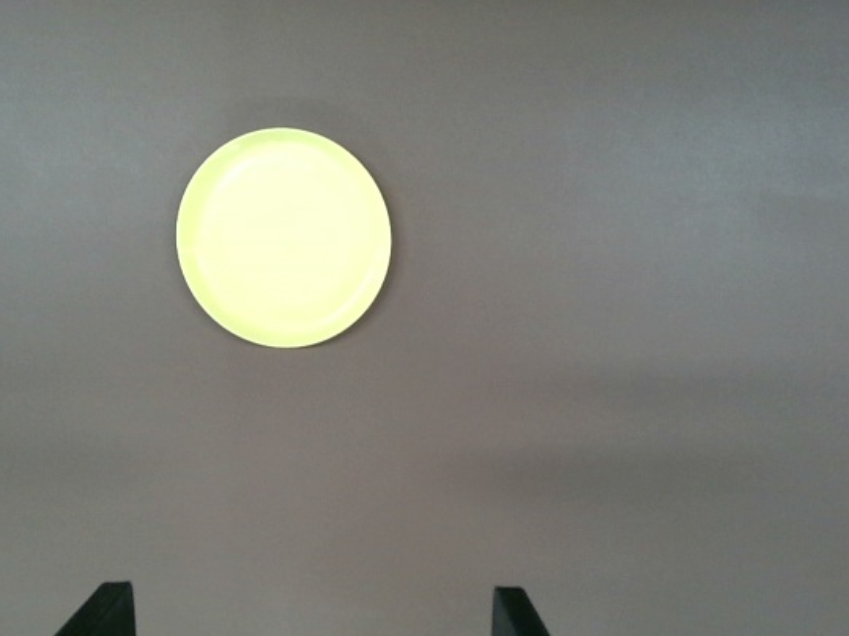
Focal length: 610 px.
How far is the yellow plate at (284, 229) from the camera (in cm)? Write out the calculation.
True size: about 18.7 cm
Edge pixels: (283, 128), (283, 347)
Apparent size = 347 - 128 = 219 px
Depth = focal length * true size / apparent size = 610 * 18.7 / 219 = 52.1 cm
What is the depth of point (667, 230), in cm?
53.7
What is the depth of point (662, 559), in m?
0.606
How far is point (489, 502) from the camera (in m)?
0.596
